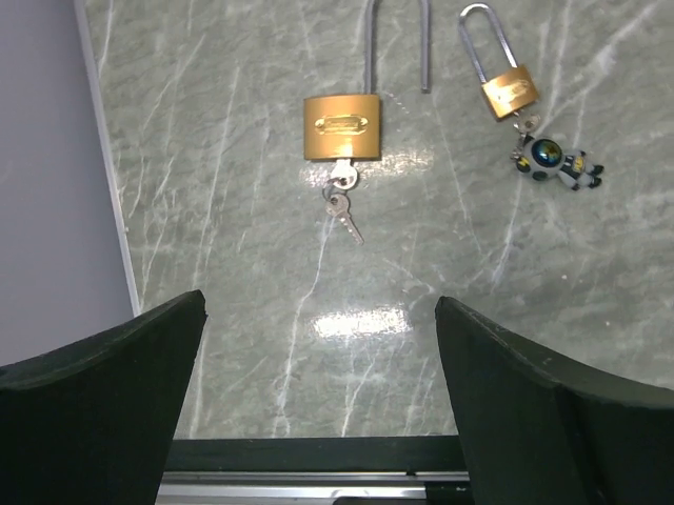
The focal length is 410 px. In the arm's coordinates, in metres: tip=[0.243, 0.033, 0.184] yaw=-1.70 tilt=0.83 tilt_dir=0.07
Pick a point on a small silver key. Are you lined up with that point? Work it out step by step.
Small silver key: pixel (338, 204)
Going straight down, the gripper lands at: (377, 262)
Gap right in the picture ≈ -0.031 m
Gap up in the picture ≈ 0.044 m
Picture right, in the arm's axes = (cos(yaw), sin(yaw)) = (cos(-1.70), sin(-1.70)) = (-0.129, -0.992)
Picture up, in the arm's axes = (-sin(yaw), cos(yaw)) = (0.992, -0.129)
Move = gap right × picture right + gap up × picture up = -0.031 × (-0.129, -0.992) + 0.044 × (0.992, -0.129) = (0.048, 0.025) m
Goal = tip + move = (0.243, 0.033) + (0.048, 0.025) = (0.291, 0.058) m
Length of the move = √(0.048² + 0.025²) = 0.054 m
Lined up (within 0.02 m)? 0.054 ≥ 0.02, so no
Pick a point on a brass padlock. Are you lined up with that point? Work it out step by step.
Brass padlock: pixel (511, 92)
Going straight down, the gripper lands at: (377, 262)
Gap right in the picture ≈ 0.090 m
Gap up in the picture ≈ 0.120 m
Picture right, in the arm's axes = (cos(yaw), sin(yaw)) = (cos(-1.70), sin(-1.70)) = (-0.129, -0.992)
Picture up, in the arm's axes = (-sin(yaw), cos(yaw)) = (0.992, -0.129)
Move = gap right × picture right + gap up × picture up = 0.090 × (-0.129, -0.992) + 0.120 × (0.992, -0.129) = (0.107, -0.105) m
Goal = tip + move = (0.243, 0.033) + (0.107, -0.105) = (0.350, -0.072) m
Length of the move = √(0.107² + (-0.105)²) = 0.150 m
Lined up (within 0.02 m)? 0.150 ≥ 0.02, so no
